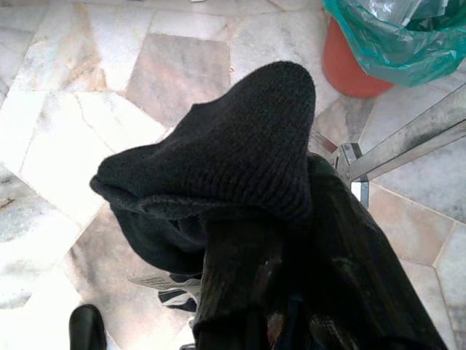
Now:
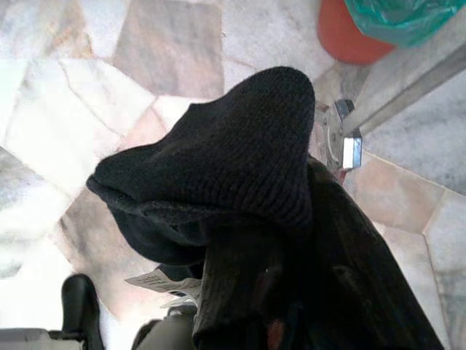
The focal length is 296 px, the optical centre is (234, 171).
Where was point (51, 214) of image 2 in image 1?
[61, 243]
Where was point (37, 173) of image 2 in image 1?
[50, 203]
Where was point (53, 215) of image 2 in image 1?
[64, 244]
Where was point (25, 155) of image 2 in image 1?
[39, 185]
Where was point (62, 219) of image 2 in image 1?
[72, 249]
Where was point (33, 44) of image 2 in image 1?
[51, 78]
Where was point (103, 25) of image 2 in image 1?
[117, 61]
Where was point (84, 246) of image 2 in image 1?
[93, 276]
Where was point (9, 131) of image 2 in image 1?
[24, 161]
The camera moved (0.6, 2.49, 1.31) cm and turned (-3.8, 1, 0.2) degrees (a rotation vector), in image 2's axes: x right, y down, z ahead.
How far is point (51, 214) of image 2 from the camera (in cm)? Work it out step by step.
In image 1: (61, 243)
Lens distortion: small
Corrected for the turn = (61, 243) rotated by (3.8, -1, -0.2) degrees = (57, 224)
Disparity in y = 224 - 214 = 10 px
Pixels from centre = 224 - 171 = 53 px
Depth = (focal length * move down - pixels from centre * move ahead) / disparity = (296 * 2.49 - 53 * 1.31) / 10 = (737.04 - 69.43) / 10 = 667.61 / 10 = 66.8 cm
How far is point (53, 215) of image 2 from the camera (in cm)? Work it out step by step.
In image 1: (64, 244)
Lens distortion: small
Corrected for the turn = (64, 244) rotated by (3.8, -1, -0.2) degrees = (60, 225)
Disparity in y = 225 - 215 = 10 px
Pixels from centre = 225 - 171 = 54 px
Depth = (focal length * move down - pixels from centre * move ahead) / disparity = (296 * 2.49 - 54 * 1.31) / 10 = (737.04 - 70.74) / 10 = 666.3 / 10 = 66.6 cm
